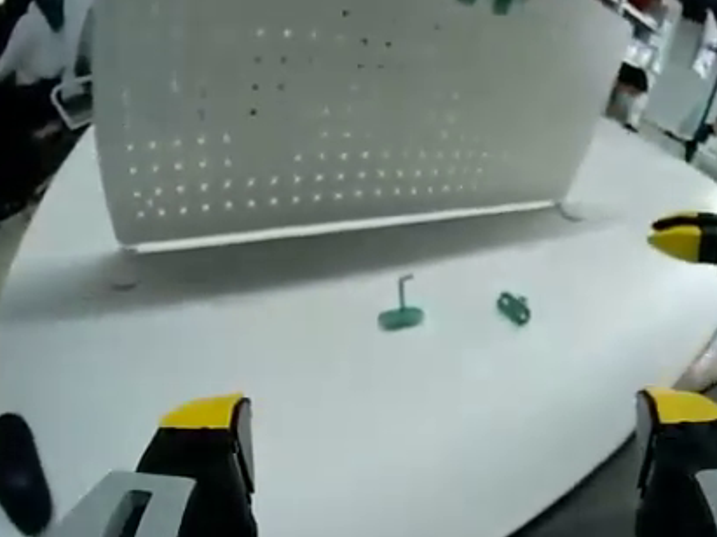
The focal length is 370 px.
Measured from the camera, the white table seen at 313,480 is 24 centimeters away.
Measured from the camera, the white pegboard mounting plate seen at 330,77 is 33 centimeters away.
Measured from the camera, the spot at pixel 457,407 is 29 centimeters away.
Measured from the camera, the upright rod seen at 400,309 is 37 centimeters away.
